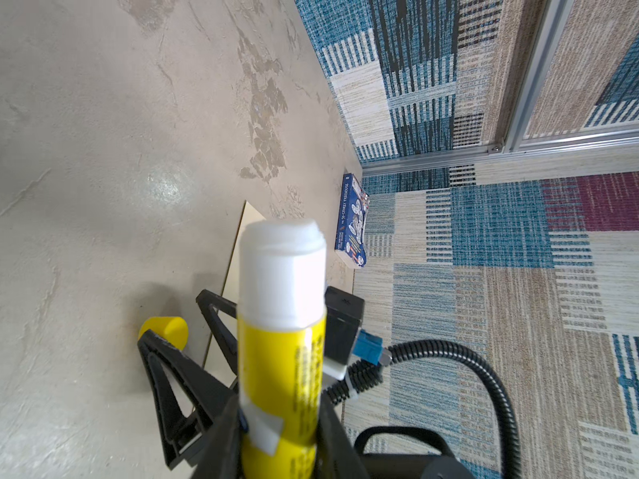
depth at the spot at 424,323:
743 millimeters
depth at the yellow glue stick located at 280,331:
66 millimeters
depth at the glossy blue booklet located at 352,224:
679 millimeters
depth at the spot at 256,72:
346 millimeters
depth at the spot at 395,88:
659 millimeters
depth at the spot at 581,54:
569 millimeters
